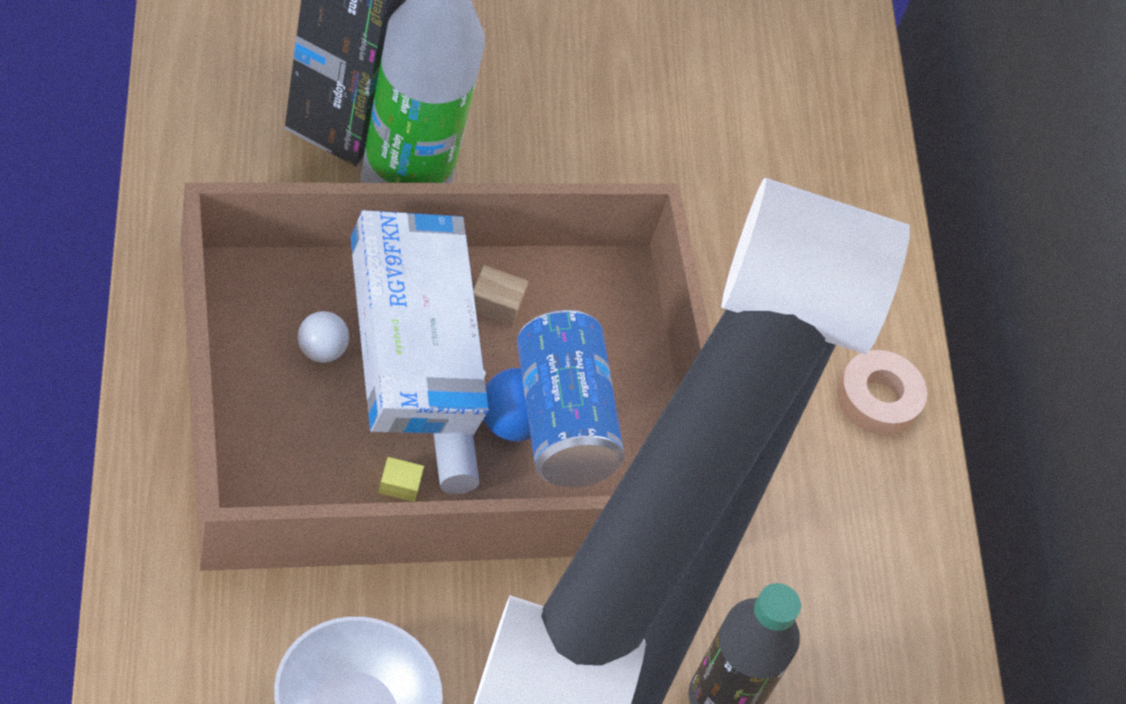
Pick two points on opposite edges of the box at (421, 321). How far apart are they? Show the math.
Real span ≈ 8.9 cm
Edges: (359, 328), (475, 316)
Span in the image = √((475 - 359)² + (328 - 316)²) = 117 px
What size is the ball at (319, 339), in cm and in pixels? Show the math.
Real span ≈ 3.9 cm
Edges: (305, 354), (340, 319)
Span in the image = √((340 - 305)² + (354 - 319)²) = 49 px
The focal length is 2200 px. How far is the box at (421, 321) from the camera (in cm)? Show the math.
Distance from the camera = focal length × real span / span in the image = 2200 × 8.9 / 117 = 167.4 cm
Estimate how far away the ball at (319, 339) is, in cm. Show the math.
Distance from the camera = focal length × real span / span in the image = 2200 × 3.9 / 49 = 175.1 cm
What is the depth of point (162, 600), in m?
1.594
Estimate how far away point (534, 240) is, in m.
1.824
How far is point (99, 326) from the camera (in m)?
2.471
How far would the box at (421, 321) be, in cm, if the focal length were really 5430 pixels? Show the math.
Distance from the camera = focal length × real span / span in the image = 5430 × 8.9 / 117 = 413.1 cm
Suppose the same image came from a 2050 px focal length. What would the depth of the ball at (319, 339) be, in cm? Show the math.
Distance from the camera = focal length × real span / span in the image = 2050 × 3.9 / 49 = 163.2 cm
